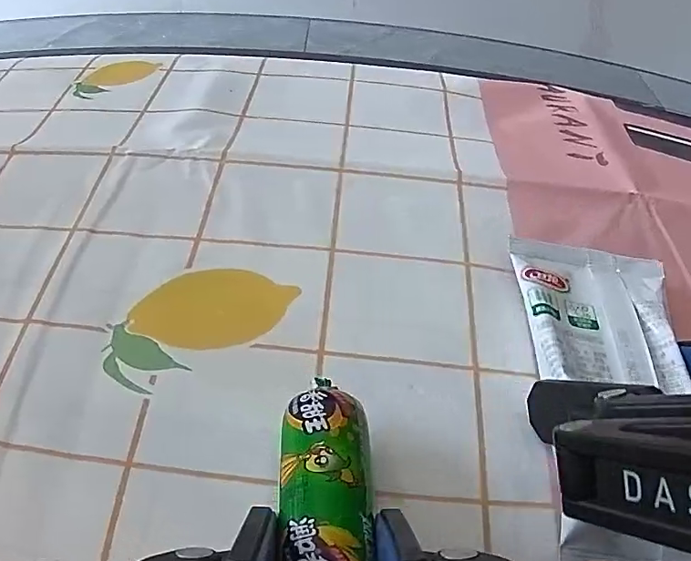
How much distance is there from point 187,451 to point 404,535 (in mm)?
80

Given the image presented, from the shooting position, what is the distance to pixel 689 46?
4.789 feet

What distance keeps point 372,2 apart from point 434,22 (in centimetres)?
14.8

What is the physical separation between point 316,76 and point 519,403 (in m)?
0.220

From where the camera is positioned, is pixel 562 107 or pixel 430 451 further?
pixel 562 107

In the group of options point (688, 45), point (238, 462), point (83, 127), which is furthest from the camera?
point (688, 45)

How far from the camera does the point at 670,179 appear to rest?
312 mm

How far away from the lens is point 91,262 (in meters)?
0.232

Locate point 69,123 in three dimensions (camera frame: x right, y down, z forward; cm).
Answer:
(-13.1, -7.9, 30.4)

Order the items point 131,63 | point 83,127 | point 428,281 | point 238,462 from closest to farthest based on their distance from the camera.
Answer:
1. point 238,462
2. point 428,281
3. point 83,127
4. point 131,63

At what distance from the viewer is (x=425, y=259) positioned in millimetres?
247

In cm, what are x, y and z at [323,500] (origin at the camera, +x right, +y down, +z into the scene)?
(-0.5, 4.7, 14.1)

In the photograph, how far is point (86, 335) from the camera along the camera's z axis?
0.677 feet

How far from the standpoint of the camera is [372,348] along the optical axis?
0.213m

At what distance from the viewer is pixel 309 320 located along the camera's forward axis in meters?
0.220

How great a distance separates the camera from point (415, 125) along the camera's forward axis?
321 millimetres

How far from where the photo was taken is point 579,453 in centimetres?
12.7

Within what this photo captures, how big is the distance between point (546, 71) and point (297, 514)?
1443mm

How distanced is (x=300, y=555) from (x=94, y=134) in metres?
0.232

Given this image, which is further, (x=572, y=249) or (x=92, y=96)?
(x=92, y=96)

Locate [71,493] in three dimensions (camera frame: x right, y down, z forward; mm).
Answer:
(-73, 55, 165)

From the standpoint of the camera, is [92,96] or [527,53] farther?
[527,53]

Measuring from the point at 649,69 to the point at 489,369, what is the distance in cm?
158.0
